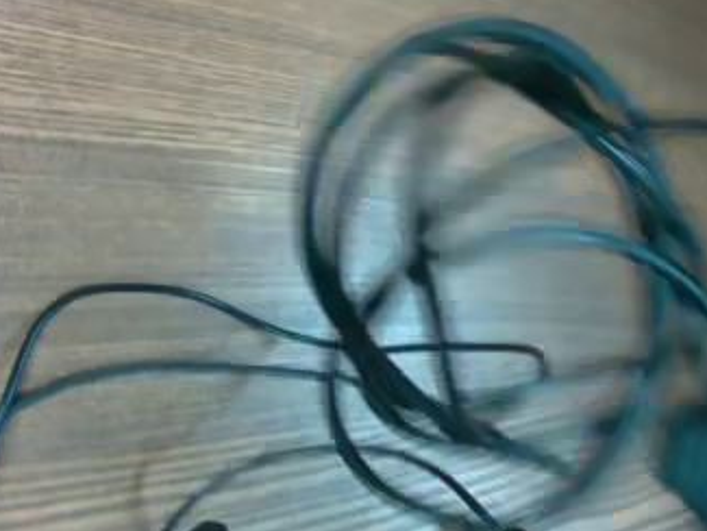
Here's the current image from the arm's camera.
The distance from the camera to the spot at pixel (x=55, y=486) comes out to 26.6 centimetres.
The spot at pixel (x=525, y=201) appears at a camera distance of 43.4 centimetres.
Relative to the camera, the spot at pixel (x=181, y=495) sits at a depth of 29.6 centimetres.
